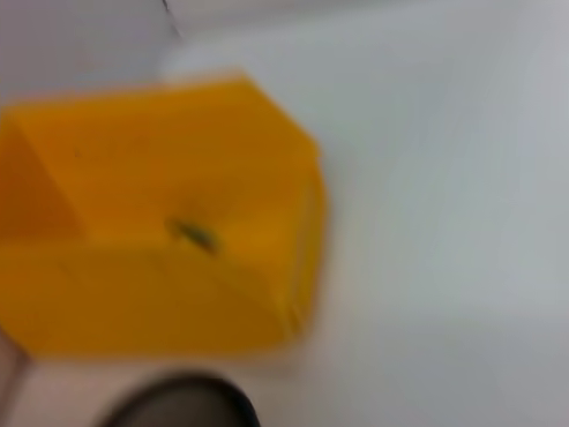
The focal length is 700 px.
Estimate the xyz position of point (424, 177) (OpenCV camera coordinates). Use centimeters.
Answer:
(9.8, -2.6, 49.5)

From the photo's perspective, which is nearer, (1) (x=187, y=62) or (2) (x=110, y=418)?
(2) (x=110, y=418)

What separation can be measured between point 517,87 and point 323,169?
6.19 inches

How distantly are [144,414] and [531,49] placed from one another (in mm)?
414

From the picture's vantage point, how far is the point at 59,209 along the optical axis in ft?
1.71

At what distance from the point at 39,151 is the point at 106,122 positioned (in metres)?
0.07

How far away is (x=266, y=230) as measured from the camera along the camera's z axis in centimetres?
49.5

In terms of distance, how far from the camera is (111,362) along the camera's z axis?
0.47 m

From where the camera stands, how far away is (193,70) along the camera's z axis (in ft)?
2.27

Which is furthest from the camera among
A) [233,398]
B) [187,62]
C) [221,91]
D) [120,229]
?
[187,62]

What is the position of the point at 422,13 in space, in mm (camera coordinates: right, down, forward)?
(124, -180, 633)

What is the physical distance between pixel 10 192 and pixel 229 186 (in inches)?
5.85

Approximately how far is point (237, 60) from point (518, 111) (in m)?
0.28

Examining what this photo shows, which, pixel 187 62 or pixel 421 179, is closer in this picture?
pixel 421 179

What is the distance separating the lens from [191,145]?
1.585ft

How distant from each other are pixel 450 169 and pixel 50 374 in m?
0.31

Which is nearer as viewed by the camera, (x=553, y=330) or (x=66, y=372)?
(x=553, y=330)

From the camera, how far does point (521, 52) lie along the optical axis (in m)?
0.55

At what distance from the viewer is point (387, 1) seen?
66.5cm

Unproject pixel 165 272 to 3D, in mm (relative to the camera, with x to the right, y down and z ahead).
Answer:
(-66, 33, 390)

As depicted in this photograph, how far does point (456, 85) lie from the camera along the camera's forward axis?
1.810 feet

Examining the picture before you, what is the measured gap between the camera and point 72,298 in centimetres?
43.3

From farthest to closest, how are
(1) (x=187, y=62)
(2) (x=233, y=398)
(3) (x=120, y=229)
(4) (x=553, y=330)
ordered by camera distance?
(1) (x=187, y=62) > (3) (x=120, y=229) > (4) (x=553, y=330) > (2) (x=233, y=398)
